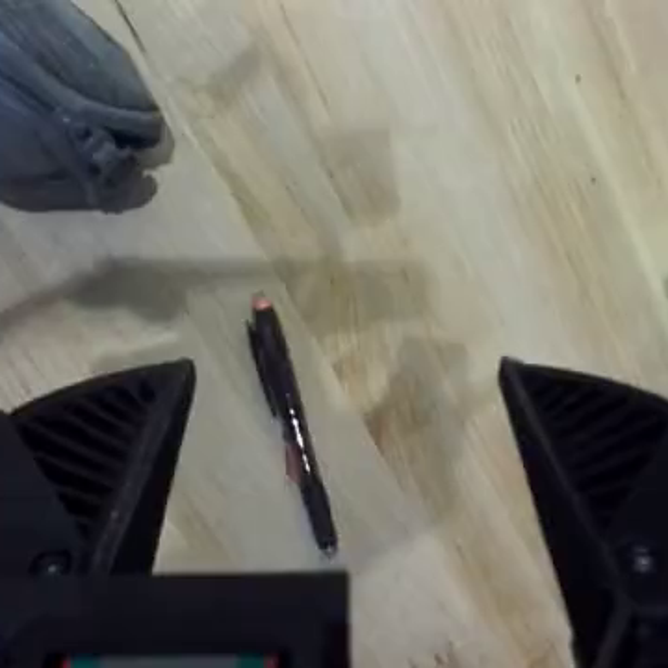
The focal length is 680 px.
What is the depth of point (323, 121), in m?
0.33
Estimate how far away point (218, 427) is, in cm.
33.0
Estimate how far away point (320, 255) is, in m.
0.33
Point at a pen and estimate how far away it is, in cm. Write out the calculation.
Pixel: (266, 336)
Edges: (254, 300), (331, 556)
Size in pixels = sqrt((331 - 254)^2 + (556 - 300)^2) = 267 px
Actual size ≈ 13.7 cm
Distance = focal length * actual size / size in pixels = 680 * 13.7 / 267 = 34.9 cm
